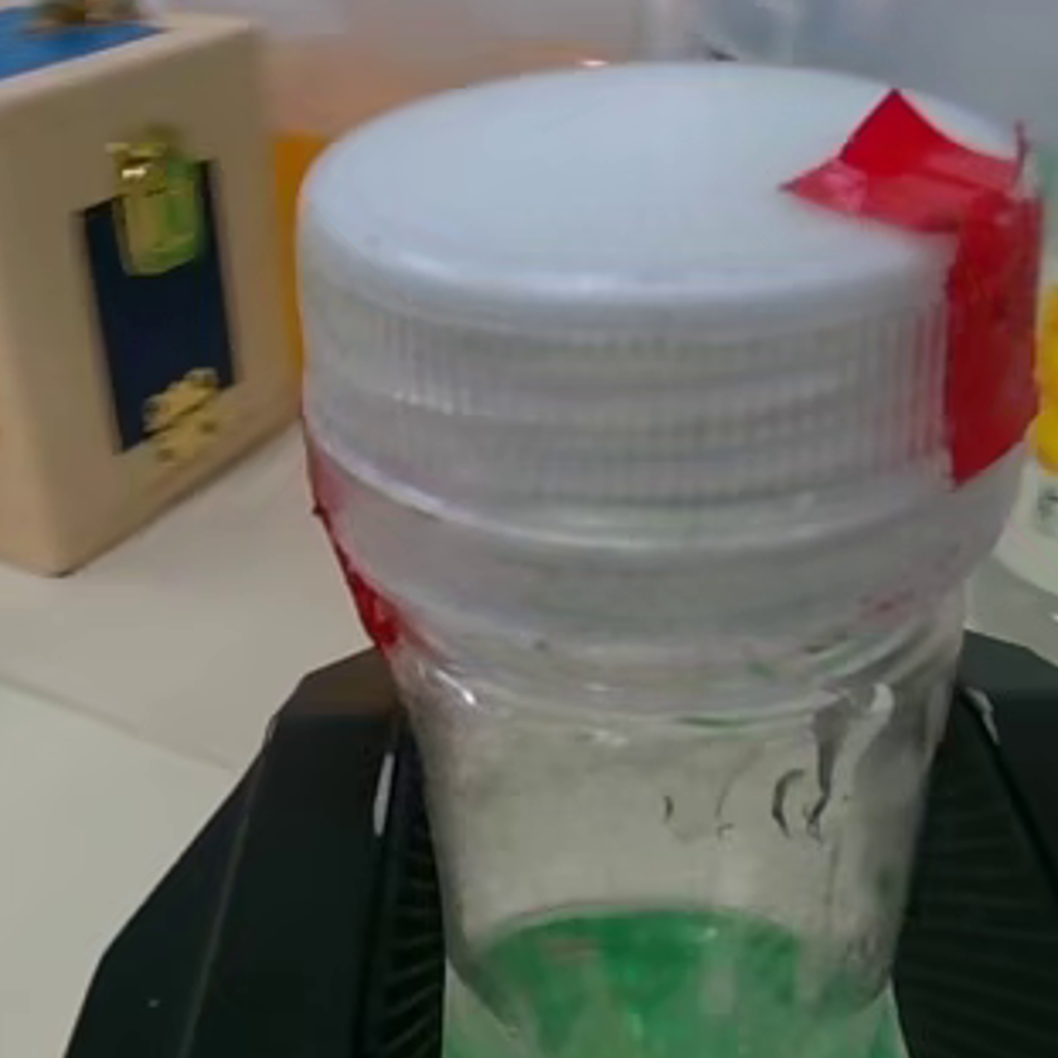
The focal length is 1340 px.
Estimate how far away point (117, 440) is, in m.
0.389
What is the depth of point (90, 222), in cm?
35.7
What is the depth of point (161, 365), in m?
0.399
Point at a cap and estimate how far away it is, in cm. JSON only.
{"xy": [624, 399], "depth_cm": 5.6}
